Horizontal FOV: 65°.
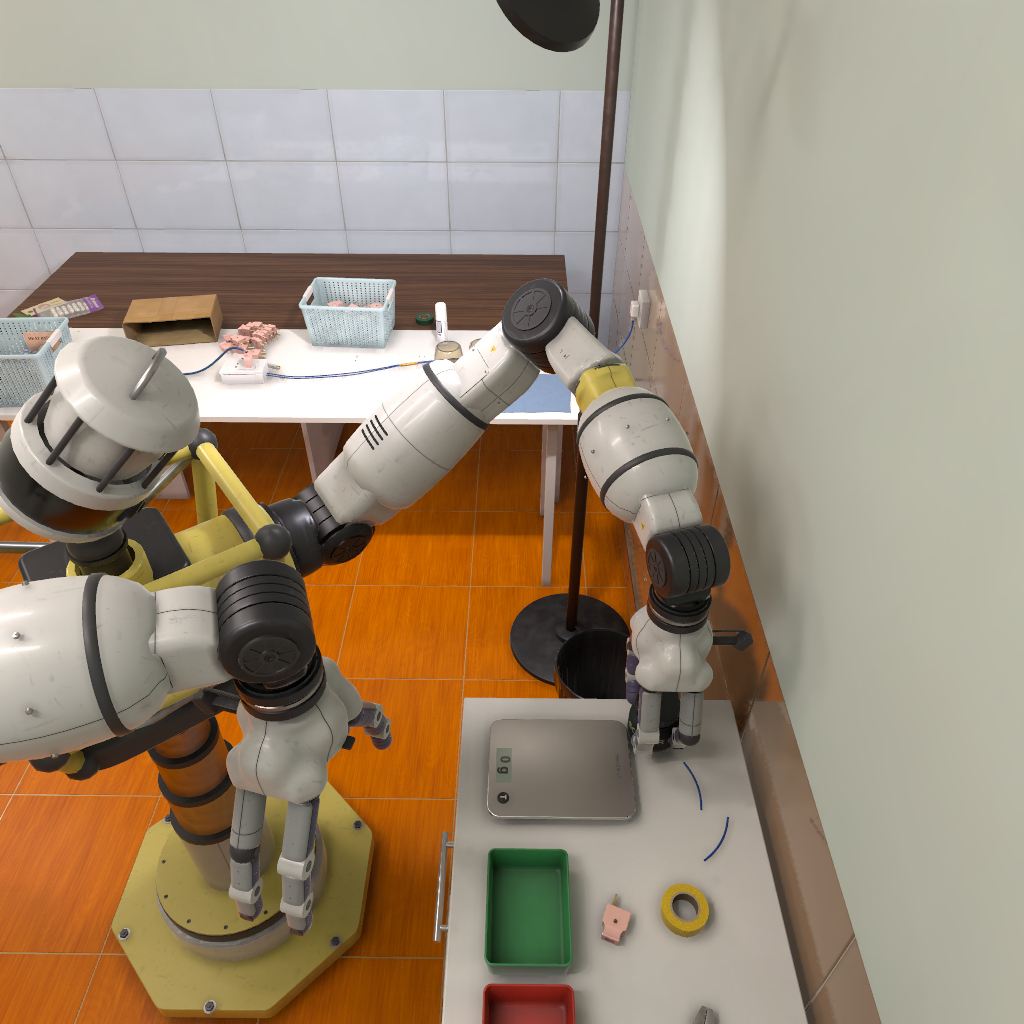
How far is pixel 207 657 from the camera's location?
686mm

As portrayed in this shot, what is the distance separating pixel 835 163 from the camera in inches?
37.81

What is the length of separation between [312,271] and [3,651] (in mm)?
2493

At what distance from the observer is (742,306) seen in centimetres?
135.5

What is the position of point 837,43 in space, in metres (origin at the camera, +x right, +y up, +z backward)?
(0.389, 0.561, -0.957)

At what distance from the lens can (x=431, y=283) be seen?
2.811 metres

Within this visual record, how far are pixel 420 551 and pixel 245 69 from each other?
1748 millimetres

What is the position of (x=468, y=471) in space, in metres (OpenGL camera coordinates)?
(-0.172, 0.160, -3.166)

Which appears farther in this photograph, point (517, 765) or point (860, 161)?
point (517, 765)

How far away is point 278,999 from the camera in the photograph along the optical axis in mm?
1695

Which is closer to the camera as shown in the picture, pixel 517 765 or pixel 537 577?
pixel 517 765

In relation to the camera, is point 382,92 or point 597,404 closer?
point 597,404

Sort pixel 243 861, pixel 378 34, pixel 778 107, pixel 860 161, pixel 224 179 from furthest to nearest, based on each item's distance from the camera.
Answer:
pixel 224 179
pixel 378 34
pixel 778 107
pixel 860 161
pixel 243 861

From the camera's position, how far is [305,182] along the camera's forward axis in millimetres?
2963

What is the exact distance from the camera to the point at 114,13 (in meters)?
2.620

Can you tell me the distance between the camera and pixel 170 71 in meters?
2.729

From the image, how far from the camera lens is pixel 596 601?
2.608 m

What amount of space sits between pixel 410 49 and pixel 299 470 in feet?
5.091

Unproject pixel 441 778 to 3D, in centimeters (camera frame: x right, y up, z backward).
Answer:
(-18.9, -71.3, -214.1)

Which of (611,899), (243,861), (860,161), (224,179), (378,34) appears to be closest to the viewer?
(243,861)

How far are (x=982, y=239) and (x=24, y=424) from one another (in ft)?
3.277

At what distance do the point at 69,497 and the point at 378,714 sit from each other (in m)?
0.444

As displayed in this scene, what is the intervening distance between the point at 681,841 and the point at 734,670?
33.7 cm
